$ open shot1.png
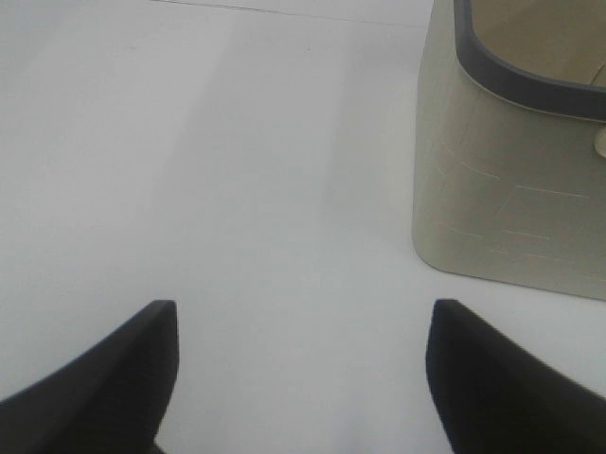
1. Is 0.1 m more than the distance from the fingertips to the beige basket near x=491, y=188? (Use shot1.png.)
No
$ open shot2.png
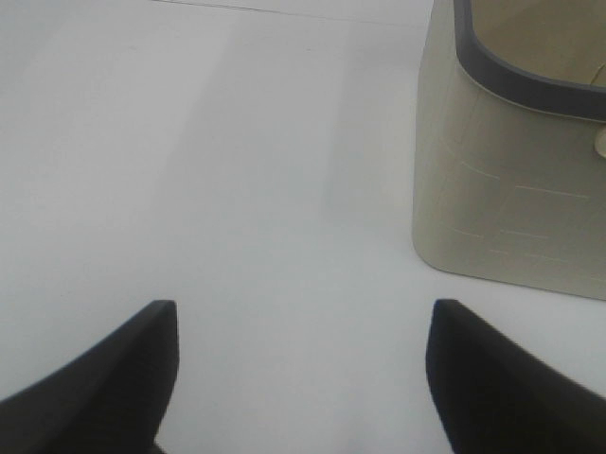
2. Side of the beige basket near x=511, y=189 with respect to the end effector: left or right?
Right!
